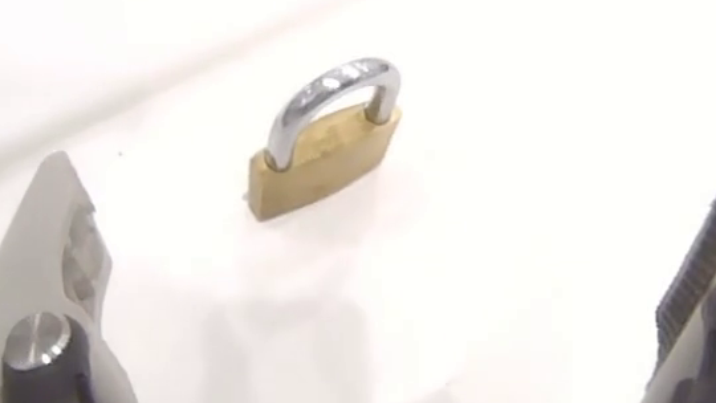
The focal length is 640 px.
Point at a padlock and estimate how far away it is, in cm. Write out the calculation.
Pixel: (325, 151)
Edges: (247, 183), (399, 90)
Apparent size = √((399 - 247)² + (183 - 90)²) = 178 px
Actual size ≈ 5.0 cm
Depth = focal length · actual size / apparent size = 640 · 5.0 / 178 = 18.0 cm
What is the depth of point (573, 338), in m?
0.199
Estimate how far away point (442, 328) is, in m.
0.192
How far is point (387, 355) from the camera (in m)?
0.185
